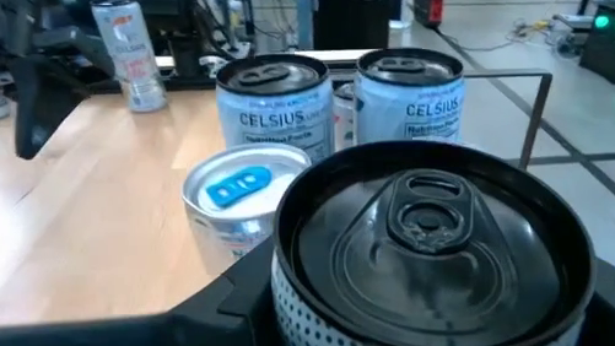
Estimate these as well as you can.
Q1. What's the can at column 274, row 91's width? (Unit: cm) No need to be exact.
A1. 5 cm

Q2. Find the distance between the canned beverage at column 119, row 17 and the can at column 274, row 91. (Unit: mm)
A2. 494 mm

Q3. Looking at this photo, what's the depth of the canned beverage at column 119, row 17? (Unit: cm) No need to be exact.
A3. 54 cm

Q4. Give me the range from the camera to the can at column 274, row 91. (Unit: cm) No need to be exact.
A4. 18 cm

